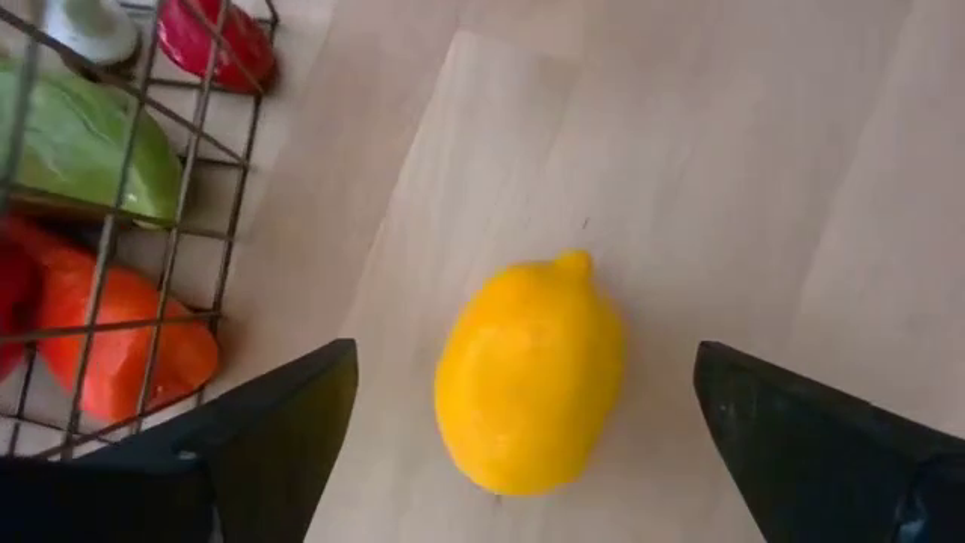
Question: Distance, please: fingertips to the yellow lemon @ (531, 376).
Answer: 1.4 centimetres

